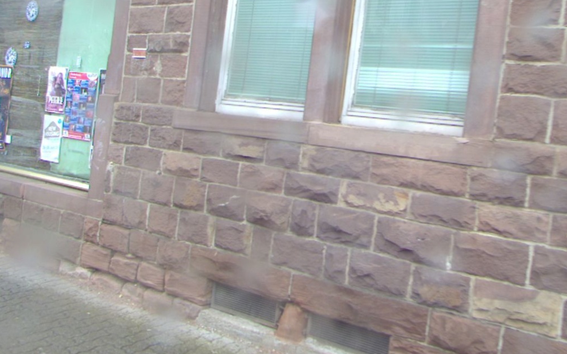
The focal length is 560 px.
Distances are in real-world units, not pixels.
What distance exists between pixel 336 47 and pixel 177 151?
4.78 ft

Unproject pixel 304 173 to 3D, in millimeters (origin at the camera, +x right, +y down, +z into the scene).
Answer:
(138, -25, 3563)

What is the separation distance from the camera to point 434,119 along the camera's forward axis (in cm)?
330

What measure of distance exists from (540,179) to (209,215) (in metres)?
2.22

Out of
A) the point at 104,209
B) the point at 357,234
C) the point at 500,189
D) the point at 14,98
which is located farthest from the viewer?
the point at 14,98

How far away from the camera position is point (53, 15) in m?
5.63

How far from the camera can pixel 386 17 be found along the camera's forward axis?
3569 millimetres

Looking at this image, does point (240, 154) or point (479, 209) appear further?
point (240, 154)

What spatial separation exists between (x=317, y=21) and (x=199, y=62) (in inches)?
39.0

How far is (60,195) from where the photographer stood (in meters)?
5.01

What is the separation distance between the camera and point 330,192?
3431 mm

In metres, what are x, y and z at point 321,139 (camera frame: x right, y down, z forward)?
(0.24, -0.23, 3.49)

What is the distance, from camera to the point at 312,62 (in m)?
3.87

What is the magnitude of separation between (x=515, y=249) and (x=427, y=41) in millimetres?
1356

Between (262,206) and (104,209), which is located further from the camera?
(104,209)

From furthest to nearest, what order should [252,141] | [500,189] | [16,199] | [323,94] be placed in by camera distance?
[16,199] → [252,141] → [323,94] → [500,189]

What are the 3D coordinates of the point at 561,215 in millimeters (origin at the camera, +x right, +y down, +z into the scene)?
(1395, 191, 2677)

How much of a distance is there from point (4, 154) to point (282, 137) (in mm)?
3750

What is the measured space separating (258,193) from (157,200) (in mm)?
922

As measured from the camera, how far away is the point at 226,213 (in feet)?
12.7

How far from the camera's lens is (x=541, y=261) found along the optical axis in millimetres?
2666

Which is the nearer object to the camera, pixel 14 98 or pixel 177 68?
pixel 177 68

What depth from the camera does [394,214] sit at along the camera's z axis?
318 cm
